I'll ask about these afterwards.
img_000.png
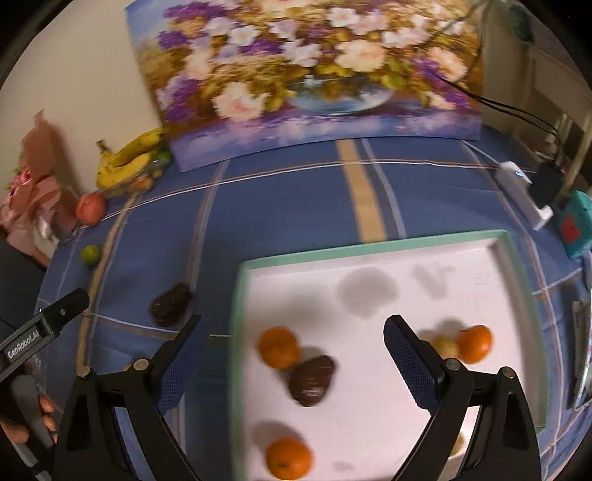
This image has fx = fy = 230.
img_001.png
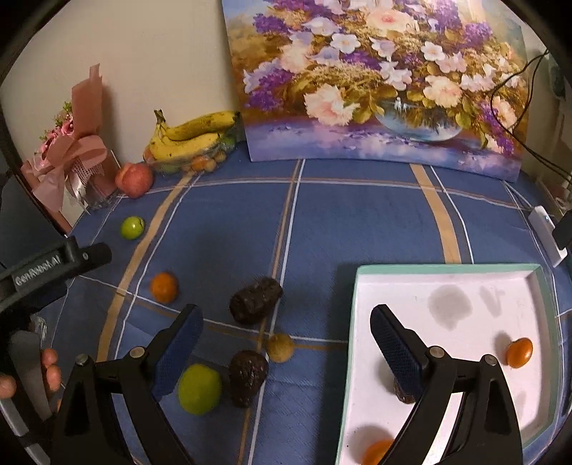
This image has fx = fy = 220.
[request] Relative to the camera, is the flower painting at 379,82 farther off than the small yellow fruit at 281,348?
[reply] yes
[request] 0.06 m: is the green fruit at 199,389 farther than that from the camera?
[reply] yes
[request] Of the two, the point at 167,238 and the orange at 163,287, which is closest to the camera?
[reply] orange at 163,287
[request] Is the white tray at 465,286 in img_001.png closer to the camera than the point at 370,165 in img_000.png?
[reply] yes
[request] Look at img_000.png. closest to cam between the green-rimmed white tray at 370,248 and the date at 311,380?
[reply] date
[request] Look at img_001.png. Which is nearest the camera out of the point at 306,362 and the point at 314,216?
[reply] point at 306,362
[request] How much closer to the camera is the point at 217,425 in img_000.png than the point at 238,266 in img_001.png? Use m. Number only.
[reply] 0.092
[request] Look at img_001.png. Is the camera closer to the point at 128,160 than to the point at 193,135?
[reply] no
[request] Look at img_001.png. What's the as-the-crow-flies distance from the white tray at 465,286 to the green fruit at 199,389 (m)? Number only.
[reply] 0.288
